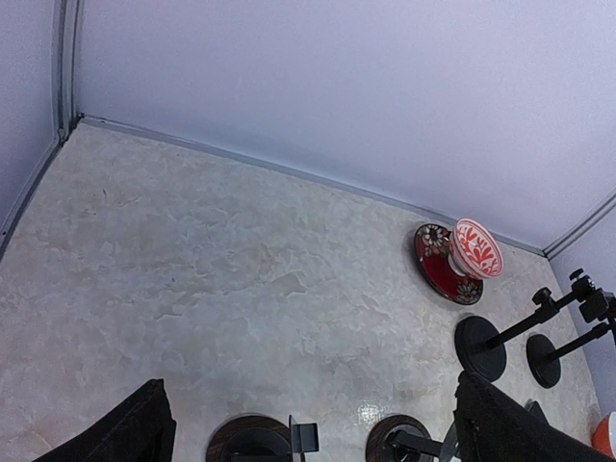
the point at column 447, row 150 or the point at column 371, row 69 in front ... point at column 371, row 69
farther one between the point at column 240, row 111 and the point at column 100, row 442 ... point at column 240, row 111
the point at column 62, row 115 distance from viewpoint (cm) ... 39.6
